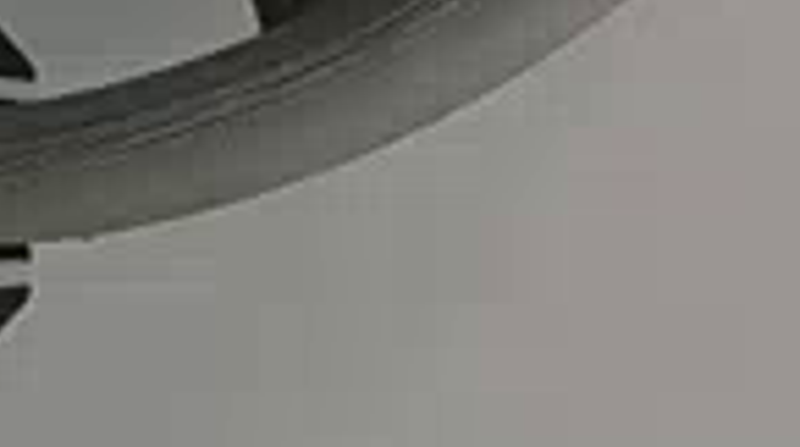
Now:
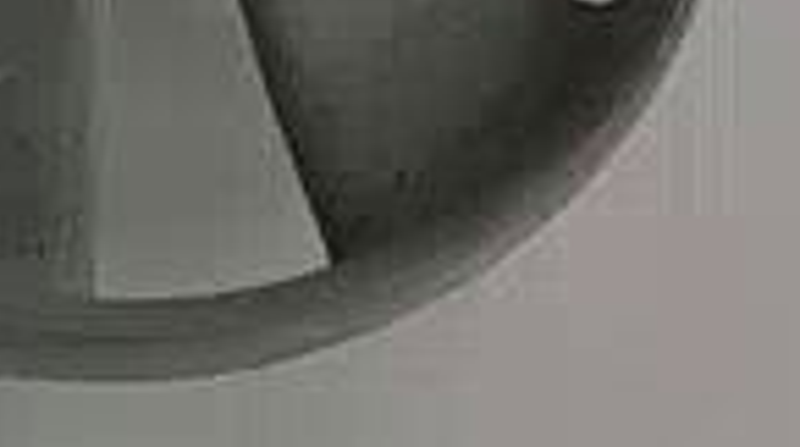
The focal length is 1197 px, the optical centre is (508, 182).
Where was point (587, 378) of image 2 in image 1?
[743, 215]
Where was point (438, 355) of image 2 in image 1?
[517, 162]
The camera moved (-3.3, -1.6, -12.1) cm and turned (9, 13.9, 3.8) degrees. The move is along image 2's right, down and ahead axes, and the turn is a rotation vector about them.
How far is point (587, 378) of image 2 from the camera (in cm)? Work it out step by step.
Same point in image 1: (743, 215)
Lens distortion: small
Corrected for the turn = (743, 215) rotated by (-9, -13.9, -3.8) degrees = (459, 398)
Shift in x = 459 - 587 = -128 px
Pixels from centre = 459 - 508 = -49 px
Depth = (focal length × move right - pixels from centre × move ahead) / shift = (1197 × (-3.3) - (-49) × (-12.1)) / (-128) = (-3950.1 - 592.9) / (-128) = -4543 / (-128) = 35.5 cm
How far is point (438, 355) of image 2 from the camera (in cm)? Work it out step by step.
Same point in image 1: (517, 162)
Lens distortion: small
Corrected for the turn = (517, 162) rotated by (-9, -13.9, -3.8) degrees = (225, 363)
Shift in x = 225 - 438 = -213 px
Pixels from centre = 225 - 508 = -283 px
Depth = (focal length × move right - pixels from centre × move ahead) / shift = (1197 × (-3.3) - (-283) × (-12.1)) / (-213) = (-3950.1 - 3424.3) / (-213) = -7374.4 / (-213) = 34.6 cm
